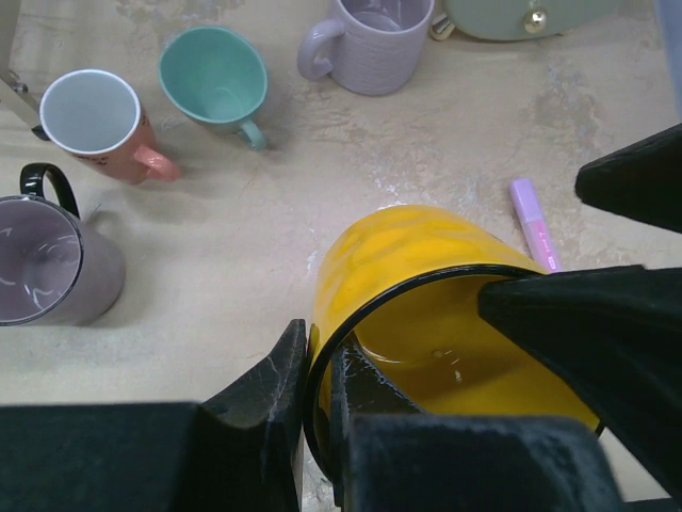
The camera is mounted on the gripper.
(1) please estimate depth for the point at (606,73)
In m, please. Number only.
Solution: 0.483
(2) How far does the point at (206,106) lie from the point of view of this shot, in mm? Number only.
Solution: 399
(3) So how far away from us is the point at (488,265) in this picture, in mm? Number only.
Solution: 107
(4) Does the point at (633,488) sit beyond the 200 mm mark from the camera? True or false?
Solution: True
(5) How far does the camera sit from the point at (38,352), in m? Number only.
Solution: 0.346
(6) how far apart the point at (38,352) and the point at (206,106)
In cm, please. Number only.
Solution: 26.4
